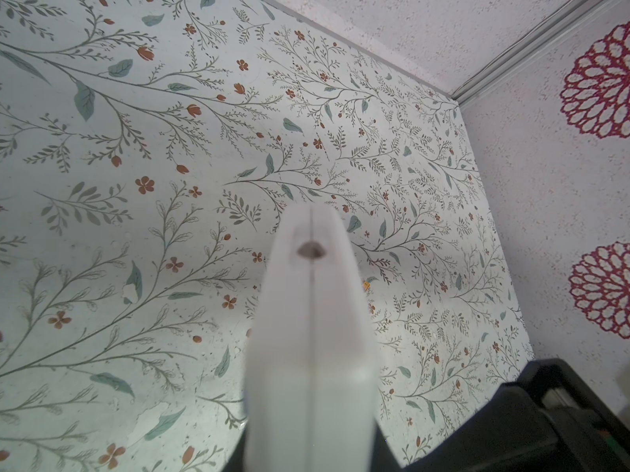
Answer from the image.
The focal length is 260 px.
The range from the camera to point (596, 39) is 54cm.
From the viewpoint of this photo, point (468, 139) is 74cm away.
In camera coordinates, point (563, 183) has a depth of 58cm.
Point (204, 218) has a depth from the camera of 28cm.
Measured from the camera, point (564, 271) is 57cm away.
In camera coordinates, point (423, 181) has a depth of 52cm.
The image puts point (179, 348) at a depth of 24cm.
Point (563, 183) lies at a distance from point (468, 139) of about 25cm.
